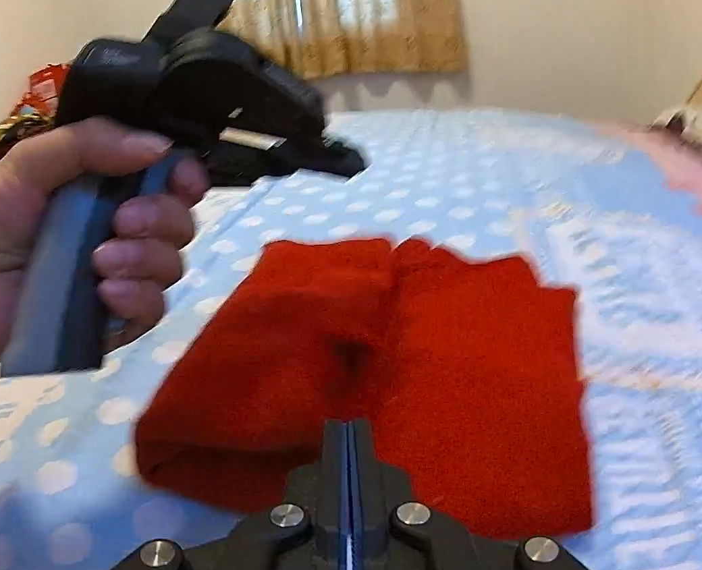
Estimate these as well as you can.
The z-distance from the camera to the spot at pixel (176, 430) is 18.8 cm.
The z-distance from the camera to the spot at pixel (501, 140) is 75.9 cm.
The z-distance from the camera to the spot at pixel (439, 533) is 6.6 cm.
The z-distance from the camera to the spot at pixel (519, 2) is 158.7 cm.
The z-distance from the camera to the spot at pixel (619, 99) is 168.2 cm.
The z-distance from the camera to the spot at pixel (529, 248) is 37.1 cm.
